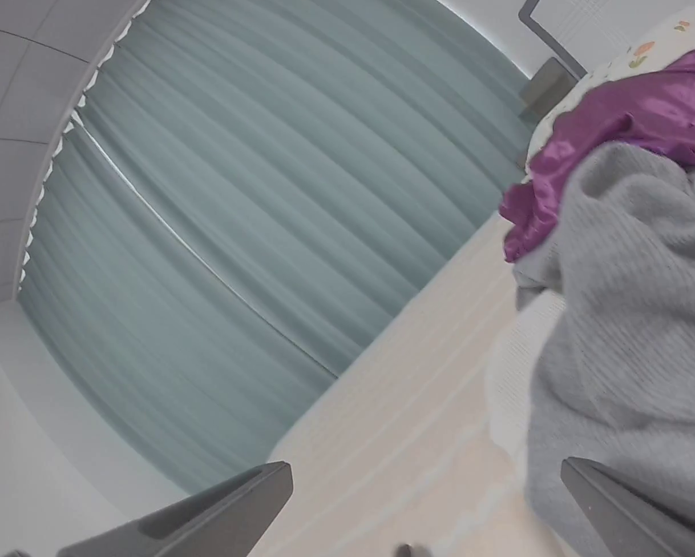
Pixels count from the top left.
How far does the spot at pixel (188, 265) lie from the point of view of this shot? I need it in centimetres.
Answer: 152.4 cm
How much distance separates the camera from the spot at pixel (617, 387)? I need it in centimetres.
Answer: 6.6 cm
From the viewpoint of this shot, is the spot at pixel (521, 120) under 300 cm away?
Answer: yep
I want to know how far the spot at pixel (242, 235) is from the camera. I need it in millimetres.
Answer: 1444 mm
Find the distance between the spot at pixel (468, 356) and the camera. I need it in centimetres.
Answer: 33.2 cm
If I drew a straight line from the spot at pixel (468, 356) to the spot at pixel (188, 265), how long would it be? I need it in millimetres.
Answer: 1558 mm
